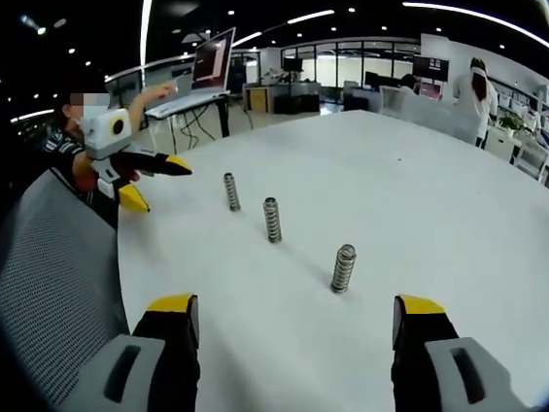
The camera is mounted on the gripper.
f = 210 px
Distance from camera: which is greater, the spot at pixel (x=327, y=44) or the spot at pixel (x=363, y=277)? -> spot at pixel (x=327, y=44)
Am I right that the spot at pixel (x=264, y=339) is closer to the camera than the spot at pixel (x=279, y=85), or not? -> Yes
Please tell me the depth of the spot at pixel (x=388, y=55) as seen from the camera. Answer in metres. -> 3.40
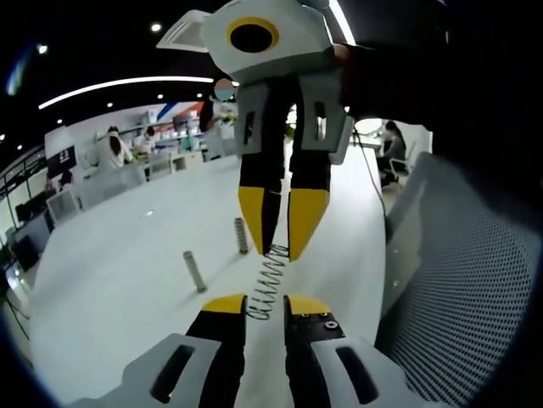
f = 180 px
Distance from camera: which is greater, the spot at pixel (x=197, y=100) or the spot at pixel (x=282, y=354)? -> spot at pixel (x=197, y=100)
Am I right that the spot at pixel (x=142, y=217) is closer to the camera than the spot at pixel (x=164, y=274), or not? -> No
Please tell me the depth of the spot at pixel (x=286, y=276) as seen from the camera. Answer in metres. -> 0.22
